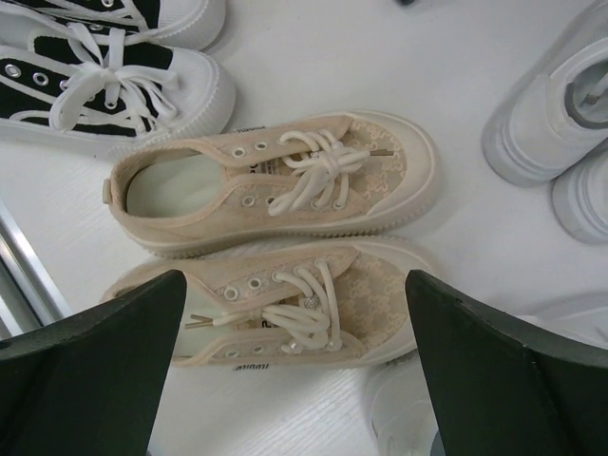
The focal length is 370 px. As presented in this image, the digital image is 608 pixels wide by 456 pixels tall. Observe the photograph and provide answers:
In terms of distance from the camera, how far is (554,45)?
33.1 cm

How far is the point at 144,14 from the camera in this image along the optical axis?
0.297 metres

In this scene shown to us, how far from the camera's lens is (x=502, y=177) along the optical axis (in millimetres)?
314

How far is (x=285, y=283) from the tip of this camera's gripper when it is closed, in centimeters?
9.0

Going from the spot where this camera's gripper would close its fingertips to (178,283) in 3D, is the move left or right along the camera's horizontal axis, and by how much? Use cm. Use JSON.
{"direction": "left", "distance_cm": 4.4}

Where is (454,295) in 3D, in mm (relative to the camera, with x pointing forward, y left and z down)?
(114, -46, 20)

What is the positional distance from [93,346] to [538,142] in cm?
29.7

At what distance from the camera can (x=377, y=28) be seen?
0.338 meters

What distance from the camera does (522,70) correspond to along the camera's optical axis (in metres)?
0.329

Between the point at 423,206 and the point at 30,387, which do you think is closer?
the point at 30,387

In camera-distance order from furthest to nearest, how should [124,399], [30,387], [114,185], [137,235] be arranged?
[137,235] > [114,185] > [124,399] > [30,387]

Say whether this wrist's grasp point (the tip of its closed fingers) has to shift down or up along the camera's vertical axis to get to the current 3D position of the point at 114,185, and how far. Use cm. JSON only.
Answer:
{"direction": "up", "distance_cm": 4.8}

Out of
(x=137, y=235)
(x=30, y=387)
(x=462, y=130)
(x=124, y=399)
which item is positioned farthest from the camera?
(x=462, y=130)

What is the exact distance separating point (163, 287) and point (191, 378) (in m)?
0.202

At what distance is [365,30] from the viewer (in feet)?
1.110

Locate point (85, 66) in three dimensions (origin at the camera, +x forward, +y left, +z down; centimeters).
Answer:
(26.7, 15.8, -12.0)

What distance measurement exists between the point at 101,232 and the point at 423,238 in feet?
0.896

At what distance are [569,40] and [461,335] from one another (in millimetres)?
343

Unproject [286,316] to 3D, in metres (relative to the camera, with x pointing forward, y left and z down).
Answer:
(0.229, 0.011, 0.053)

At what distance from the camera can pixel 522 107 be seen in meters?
0.279

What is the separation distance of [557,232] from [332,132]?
20.9cm

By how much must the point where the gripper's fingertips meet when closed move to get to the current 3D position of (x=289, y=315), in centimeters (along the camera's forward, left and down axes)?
(8.0, 0.5, 3.2)

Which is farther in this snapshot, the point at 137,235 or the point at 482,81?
the point at 482,81

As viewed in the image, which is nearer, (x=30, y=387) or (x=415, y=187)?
(x=30, y=387)

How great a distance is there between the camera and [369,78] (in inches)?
13.05

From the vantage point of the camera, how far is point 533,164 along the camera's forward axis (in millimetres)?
282
